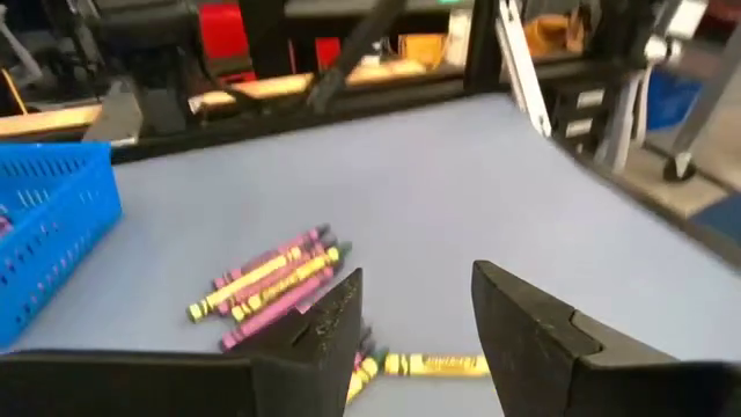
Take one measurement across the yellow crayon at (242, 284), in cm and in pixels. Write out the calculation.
True size ≈ 7.8 cm
Endpoints: (190, 315), (301, 250)
Apparent size = √((301 - 190)² + (315 - 250)²) = 129 px
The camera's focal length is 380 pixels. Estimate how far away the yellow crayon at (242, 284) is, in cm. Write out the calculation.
Distance from the camera = focal length · true size / apparent size = 380 · 7.8 / 129 = 23.0 cm
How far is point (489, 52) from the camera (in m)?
0.437
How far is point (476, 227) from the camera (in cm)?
28.5
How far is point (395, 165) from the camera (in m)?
0.352
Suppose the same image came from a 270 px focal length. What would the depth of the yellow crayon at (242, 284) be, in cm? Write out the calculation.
Distance from the camera = focal length · true size / apparent size = 270 · 7.8 / 129 = 16.3 cm
